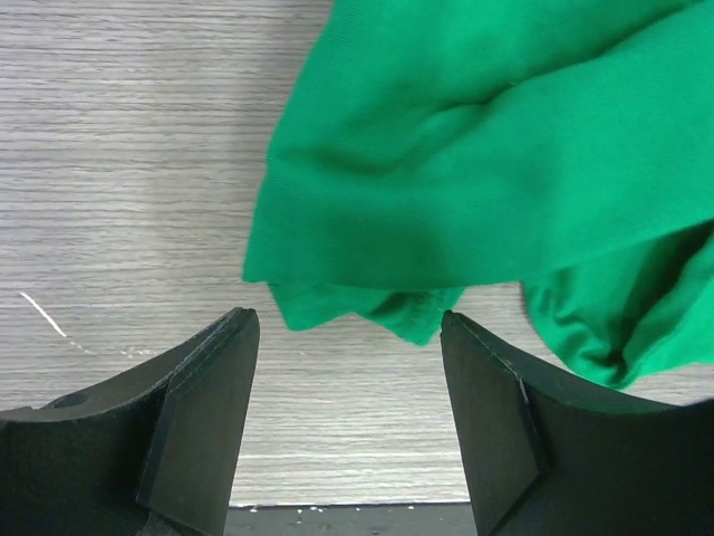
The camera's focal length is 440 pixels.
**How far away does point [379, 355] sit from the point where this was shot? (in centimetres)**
19.1 centimetres

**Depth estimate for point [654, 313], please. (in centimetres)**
16.9 centimetres

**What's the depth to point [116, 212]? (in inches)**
6.6 inches

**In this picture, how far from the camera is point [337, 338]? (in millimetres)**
188 millimetres

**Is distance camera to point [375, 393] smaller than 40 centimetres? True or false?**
True

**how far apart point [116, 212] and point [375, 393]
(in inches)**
5.1 inches

